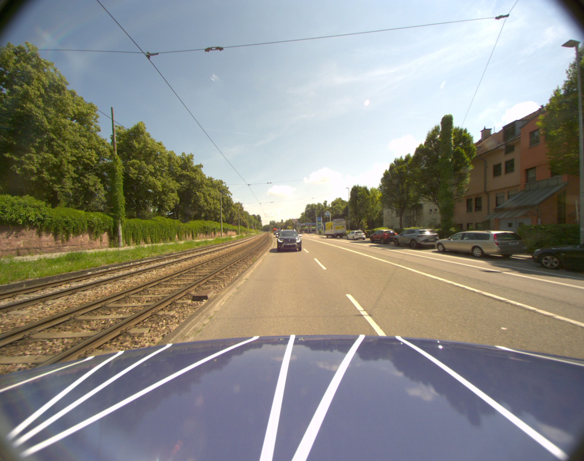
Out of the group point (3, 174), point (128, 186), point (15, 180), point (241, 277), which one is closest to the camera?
point (241, 277)

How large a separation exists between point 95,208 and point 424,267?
5151cm

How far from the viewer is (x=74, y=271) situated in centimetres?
802

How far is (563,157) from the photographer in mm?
11316

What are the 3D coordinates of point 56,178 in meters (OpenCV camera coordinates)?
(-17.74, -4.04, 15.35)

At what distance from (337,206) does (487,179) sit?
5465 centimetres

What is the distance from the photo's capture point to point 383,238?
888 inches

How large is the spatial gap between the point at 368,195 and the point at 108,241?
3506 centimetres

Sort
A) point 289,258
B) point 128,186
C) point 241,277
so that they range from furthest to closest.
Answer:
point 128,186, point 289,258, point 241,277

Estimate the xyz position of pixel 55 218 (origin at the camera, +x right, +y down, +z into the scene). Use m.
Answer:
(-15.73, -0.97, 13.57)

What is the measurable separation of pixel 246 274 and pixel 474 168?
22113mm

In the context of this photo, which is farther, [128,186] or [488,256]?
[128,186]

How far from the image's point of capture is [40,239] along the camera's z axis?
43.0ft

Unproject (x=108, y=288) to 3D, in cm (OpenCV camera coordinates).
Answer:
(-585, 176, 649)

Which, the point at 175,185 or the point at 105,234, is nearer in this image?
the point at 105,234

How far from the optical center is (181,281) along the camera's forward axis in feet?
24.4

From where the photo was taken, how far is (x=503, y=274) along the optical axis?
7574 millimetres

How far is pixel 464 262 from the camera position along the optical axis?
10385 mm

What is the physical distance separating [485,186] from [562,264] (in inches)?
650

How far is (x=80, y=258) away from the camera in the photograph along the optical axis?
9175 millimetres

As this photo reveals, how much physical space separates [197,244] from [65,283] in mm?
13055

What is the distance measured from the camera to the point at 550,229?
10855 mm

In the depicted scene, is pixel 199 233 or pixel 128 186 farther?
pixel 199 233
